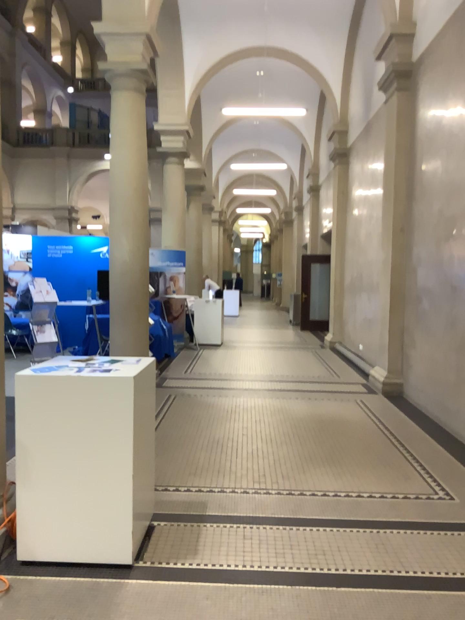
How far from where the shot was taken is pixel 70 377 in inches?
101

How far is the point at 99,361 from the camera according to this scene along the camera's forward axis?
2873 mm

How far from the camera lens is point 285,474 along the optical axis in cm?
388

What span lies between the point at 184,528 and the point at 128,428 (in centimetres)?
85

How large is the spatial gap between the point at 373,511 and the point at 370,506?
0.23 ft

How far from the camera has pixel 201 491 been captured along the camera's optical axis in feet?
11.7

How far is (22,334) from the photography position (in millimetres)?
3094

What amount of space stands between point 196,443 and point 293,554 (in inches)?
74.2

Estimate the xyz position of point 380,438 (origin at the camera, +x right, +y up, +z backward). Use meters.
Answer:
(1.37, -1.24, -4.72)

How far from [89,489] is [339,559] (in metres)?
1.37

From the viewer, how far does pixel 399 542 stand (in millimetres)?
2928

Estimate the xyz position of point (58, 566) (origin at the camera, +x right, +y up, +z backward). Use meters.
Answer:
(-0.88, -1.33, -2.60)

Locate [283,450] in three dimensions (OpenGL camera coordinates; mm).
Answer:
(443, -1258, -4387)

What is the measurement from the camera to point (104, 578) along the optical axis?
2498 millimetres

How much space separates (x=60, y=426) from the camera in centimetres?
260

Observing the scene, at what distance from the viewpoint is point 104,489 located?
2.61 m
